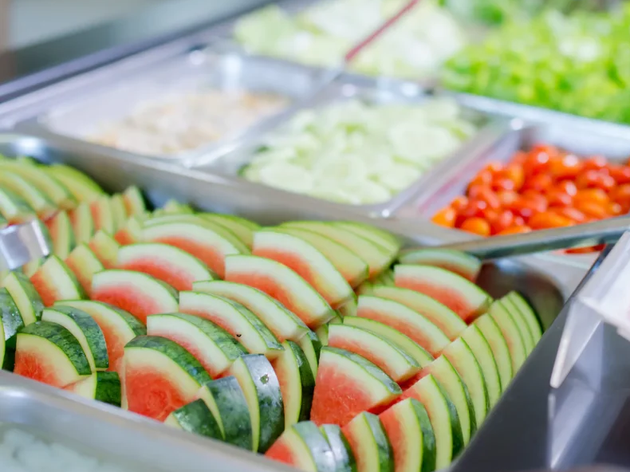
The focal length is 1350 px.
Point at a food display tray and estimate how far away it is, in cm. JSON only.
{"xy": [162, 82], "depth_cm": 122.4}
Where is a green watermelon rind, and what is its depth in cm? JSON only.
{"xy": [261, 399], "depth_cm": 75.5}
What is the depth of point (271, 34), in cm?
130.3
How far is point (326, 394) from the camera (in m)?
0.786
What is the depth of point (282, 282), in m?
0.852
